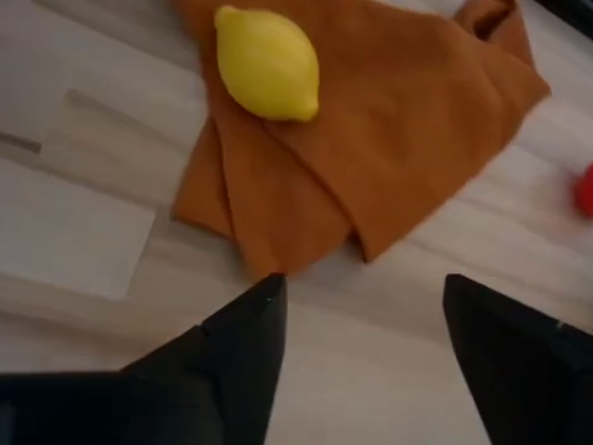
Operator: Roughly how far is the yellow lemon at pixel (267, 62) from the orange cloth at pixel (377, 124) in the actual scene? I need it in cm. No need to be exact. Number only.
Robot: 6
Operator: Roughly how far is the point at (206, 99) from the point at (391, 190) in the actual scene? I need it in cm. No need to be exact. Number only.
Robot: 10
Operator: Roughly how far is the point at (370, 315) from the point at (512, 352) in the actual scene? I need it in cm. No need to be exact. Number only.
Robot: 14
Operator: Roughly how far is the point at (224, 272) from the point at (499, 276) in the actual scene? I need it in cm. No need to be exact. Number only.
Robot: 17
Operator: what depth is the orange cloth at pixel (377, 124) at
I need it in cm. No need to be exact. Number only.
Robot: 20
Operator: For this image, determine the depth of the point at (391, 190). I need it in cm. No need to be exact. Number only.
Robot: 19
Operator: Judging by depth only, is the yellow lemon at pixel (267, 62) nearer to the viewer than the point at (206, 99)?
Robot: Yep
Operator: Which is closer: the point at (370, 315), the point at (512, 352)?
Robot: point at (512, 352)
